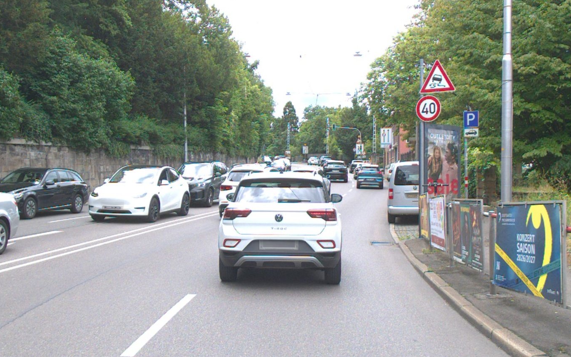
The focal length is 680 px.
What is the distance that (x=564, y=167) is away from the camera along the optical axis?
1962 cm

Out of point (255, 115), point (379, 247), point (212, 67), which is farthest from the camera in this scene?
point (255, 115)

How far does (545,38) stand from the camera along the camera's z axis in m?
18.8

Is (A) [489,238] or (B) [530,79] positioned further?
(B) [530,79]

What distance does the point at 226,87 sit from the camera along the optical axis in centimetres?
5440

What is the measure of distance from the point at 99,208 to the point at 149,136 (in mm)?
19406

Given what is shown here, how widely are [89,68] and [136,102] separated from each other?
25.7ft

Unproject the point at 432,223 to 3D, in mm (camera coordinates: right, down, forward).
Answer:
(2910, 847, 13523)

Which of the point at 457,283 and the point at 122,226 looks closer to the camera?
the point at 457,283

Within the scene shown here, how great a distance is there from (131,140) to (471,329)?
29.7 metres

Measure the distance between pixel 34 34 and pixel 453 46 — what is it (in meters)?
15.0

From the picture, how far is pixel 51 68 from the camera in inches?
1089

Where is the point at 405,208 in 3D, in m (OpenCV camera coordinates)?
(3.61, 0.85, 20.59)

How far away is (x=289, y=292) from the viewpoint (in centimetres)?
903

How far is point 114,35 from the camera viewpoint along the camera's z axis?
3573cm

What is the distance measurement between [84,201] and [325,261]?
1634 cm

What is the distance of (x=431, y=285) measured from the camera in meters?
9.78

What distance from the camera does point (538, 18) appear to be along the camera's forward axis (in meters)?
17.9

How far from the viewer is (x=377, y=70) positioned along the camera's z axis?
50.1 metres

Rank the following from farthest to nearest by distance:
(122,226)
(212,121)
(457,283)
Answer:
(212,121), (122,226), (457,283)

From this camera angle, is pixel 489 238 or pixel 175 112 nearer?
pixel 489 238

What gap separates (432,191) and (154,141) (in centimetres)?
2719

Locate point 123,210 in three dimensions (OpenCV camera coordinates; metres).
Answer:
(-4.61, 0.86, 19.19)
